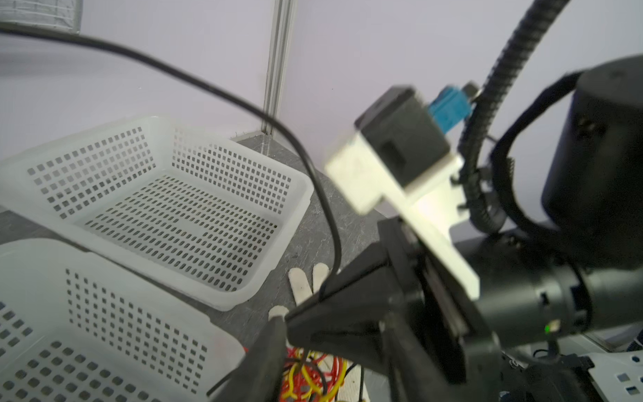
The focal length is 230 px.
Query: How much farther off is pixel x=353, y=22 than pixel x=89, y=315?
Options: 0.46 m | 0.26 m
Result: 0.26 m
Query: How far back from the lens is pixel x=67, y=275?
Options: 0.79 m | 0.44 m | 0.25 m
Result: 0.25 m
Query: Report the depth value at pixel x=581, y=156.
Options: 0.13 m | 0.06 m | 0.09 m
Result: 0.09 m
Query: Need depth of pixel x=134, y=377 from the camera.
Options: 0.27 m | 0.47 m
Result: 0.27 m
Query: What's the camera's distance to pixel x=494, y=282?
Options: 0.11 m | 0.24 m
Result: 0.11 m
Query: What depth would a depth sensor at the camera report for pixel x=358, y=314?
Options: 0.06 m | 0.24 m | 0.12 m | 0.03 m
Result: 0.12 m
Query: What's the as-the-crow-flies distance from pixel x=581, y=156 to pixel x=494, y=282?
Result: 0.06 m
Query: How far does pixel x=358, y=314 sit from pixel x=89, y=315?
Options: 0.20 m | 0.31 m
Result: 0.31 m
